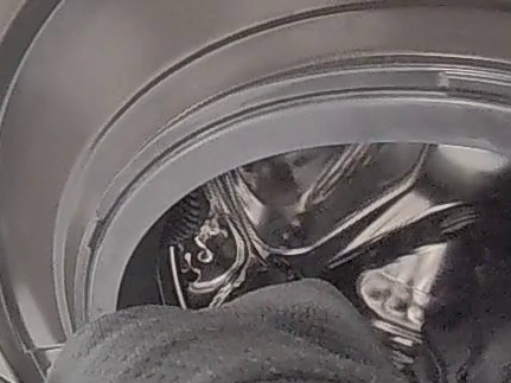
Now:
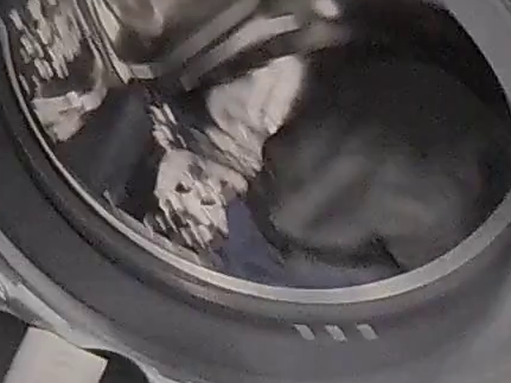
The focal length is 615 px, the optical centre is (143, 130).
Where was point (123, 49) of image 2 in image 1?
[265, 230]
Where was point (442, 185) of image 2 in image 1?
out of view
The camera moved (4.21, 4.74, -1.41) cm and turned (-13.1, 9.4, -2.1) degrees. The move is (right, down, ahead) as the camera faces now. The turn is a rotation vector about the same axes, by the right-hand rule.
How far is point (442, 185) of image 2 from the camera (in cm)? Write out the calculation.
In image 1: out of view, so can't triangulate
Estimated depth ≈ 33.4 cm
